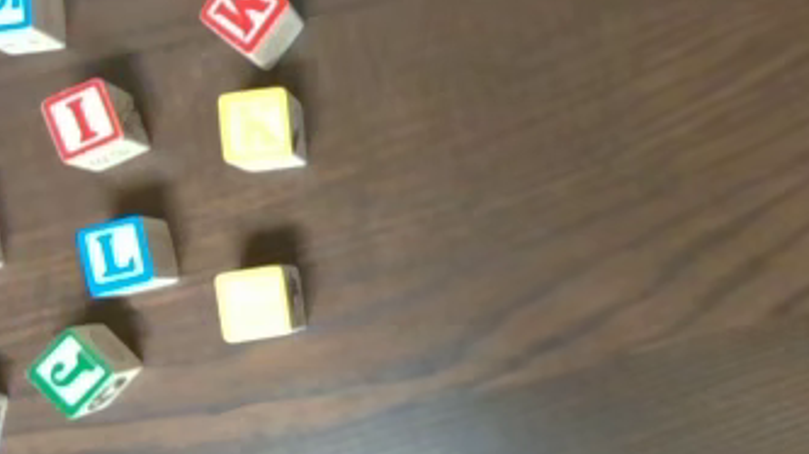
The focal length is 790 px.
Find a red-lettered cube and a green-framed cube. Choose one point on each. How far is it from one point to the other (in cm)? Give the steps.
Red-lettered cube: pixel (93, 117), depth ≈ 34.9 cm
Green-framed cube: pixel (88, 367), depth ≈ 35.0 cm
Difference across the image ≈ 11.1 cm
Depth difference = 35.0 - 34.9 = 0.1 cm
Distance = sqrt(difference across the image^2 + depth difference^2) = sqrt(11.1^2 + 0.1^2) = 11.1 cm
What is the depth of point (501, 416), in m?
0.374
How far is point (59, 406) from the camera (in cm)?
35.1
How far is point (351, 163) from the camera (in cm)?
37.5
